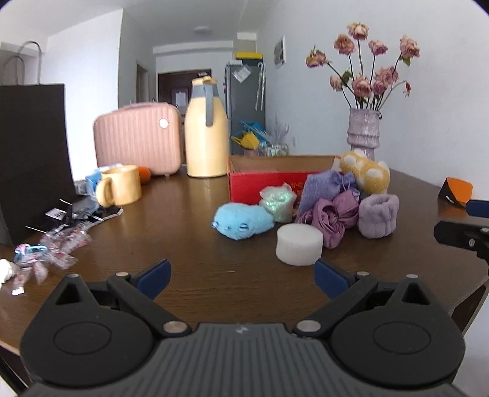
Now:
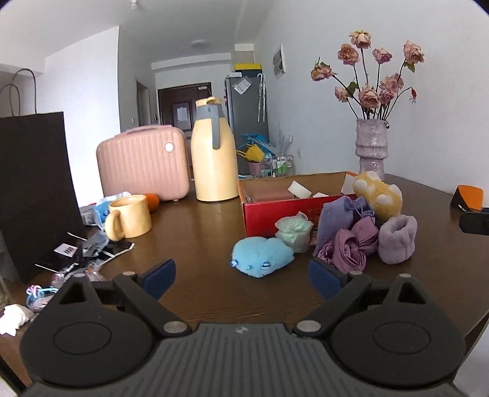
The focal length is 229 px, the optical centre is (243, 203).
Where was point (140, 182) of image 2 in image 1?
[134, 155]
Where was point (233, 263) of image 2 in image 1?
[213, 224]
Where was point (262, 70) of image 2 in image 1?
[263, 60]
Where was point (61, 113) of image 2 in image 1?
[63, 85]
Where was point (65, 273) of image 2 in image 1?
[54, 233]
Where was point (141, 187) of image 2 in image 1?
[134, 160]
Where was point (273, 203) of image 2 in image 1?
[258, 175]
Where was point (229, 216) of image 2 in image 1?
[217, 189]
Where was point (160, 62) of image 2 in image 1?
[161, 46]
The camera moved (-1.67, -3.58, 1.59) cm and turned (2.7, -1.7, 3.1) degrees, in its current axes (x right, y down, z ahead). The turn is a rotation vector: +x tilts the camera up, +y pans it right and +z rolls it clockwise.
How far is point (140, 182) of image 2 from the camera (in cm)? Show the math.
Match in image 1: (134, 155)
Lens distortion: too large to triangulate
Estimated depth ≈ 67.1 cm
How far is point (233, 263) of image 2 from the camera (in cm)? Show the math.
Match in image 1: (213, 224)
Lens distortion: small
Corrected for the turn = (213, 224) rotated by (-2.7, 1.7, -3.1) degrees = (221, 236)
Shift in y = 236 − 263 = -27 px
Pixels from centre = 236 − 203 = 33 px
Depth = (focal length × move down − pixels from centre × move ahead) ÷ shift = (229 × (-3.58) − 33 × 1.59) ÷ (-27) = (-819.82 − 52.47) ÷ (-27) = -872.29 ÷ (-27) = 32.3 cm
